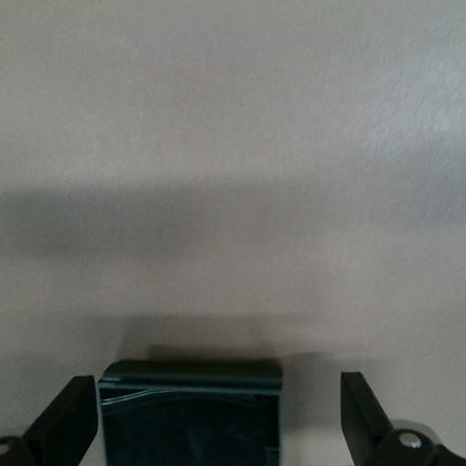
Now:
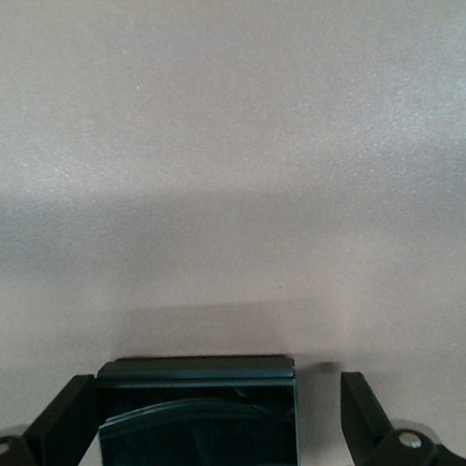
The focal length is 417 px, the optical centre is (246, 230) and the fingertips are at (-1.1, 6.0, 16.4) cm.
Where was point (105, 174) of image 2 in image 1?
[113, 165]
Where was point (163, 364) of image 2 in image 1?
[164, 367]
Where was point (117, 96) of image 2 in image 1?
[122, 90]
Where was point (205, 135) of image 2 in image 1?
[208, 130]
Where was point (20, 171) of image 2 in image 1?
[33, 159]
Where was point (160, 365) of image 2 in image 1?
[161, 368]
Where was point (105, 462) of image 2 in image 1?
[108, 452]
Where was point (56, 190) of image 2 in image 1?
[67, 179]
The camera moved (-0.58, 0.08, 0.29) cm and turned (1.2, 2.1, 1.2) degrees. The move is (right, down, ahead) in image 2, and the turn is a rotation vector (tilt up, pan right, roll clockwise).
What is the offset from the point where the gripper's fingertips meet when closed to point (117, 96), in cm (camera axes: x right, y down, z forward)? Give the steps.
Same point in image 1: (122, 90)
Lens distortion: small
Corrected for the turn = (122, 90) rotated by (-1.2, -2.1, -1.2) degrees = (103, 101)
Disparity in x = 103 − 117 = -14 px
Pixels from centre = 103 − 246 = -143 px
Depth = (focal length × move right − pixels from centre × move ahead) ÷ disparity = (417 × (-0.58) − (-143) × 0.29) ÷ (-14) = (-241.86 − (-41.47)) ÷ (-14) = -200.39 ÷ (-14) = 14.3 cm
Right of the camera = (x − centre x) × depth ÷ focal length = (117 − 246) × 14.3 ÷ 417 = -4.4 cm
Down from the camera = (y − centre y) × depth ÷ focal length = (96 − 230) × 14.3 ÷ 417 = -4.6 cm
From the fingertips = (right, down, depth) − fingertips = (-4.4, -4.6, 14.3) − (-1.1, 6.0, 16.4) = (-3.3, -10.6, -2.1) cm
Between the fingers? no
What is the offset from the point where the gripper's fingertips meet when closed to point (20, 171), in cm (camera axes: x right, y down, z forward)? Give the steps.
Same point in image 1: (33, 159)
Lens distortion: small, but the parallax is too slight for a reliable depth
Estimated depth ≈ 15.2 cm
Right of the camera = (x − centre x) × depth ÷ focal length = (20 − 246) × 15.2 ÷ 417 = -8.2 cm
Down from the camera = (y − centre y) × depth ÷ focal length = (171 − 230) × 15.2 ÷ 417 = -2.2 cm
From the fingertips = (right, down, depth) − fingertips = (-8.2, -2.2, 15.2) − (-1.1, 6.0, 16.4) = (-7.1, -8.2, -1.2) cm
Between the fingers? no
